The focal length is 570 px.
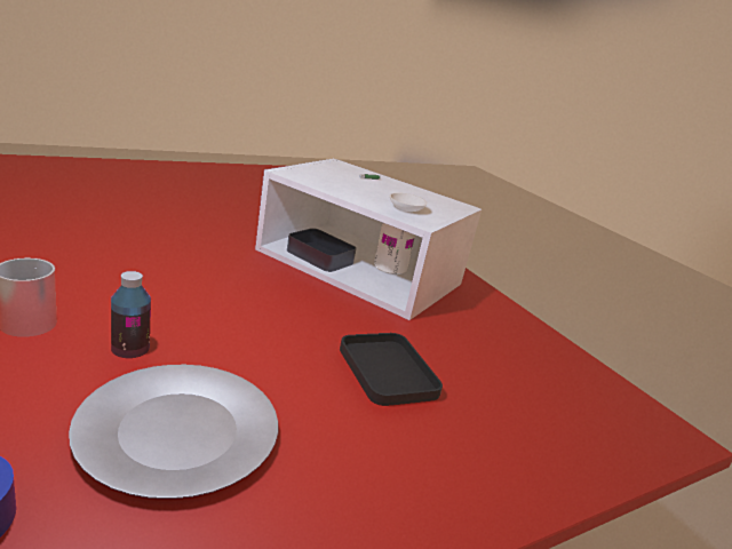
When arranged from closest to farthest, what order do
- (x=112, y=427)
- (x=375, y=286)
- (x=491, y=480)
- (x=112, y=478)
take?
1. (x=112, y=478)
2. (x=112, y=427)
3. (x=491, y=480)
4. (x=375, y=286)

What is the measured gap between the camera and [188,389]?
0.85 m

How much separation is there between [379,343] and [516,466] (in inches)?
13.54

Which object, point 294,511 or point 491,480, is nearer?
point 294,511

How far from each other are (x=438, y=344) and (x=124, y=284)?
58.4 cm

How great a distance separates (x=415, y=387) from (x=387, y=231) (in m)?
0.45

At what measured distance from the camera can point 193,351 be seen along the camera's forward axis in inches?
37.57

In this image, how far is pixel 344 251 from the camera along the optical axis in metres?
1.39

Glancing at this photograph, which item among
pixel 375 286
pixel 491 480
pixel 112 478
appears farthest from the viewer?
pixel 375 286

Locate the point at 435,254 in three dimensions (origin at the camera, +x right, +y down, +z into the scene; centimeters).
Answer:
(14.3, -4.1, 118.1)

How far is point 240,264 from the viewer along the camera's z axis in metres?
1.29

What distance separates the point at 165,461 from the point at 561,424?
62.6 cm

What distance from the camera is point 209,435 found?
0.78m

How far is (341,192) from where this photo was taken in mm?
1252

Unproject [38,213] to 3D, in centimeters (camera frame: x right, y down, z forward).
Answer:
(-76.4, -14.3, 133.7)

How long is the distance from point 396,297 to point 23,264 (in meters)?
0.70

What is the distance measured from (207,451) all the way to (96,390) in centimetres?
18.8

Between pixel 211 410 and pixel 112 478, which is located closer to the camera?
pixel 112 478

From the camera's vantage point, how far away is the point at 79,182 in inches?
61.74

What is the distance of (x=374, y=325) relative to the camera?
115.0 cm

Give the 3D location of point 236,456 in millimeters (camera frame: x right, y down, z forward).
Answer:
(-169, 237, 744)

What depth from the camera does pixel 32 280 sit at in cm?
87.4
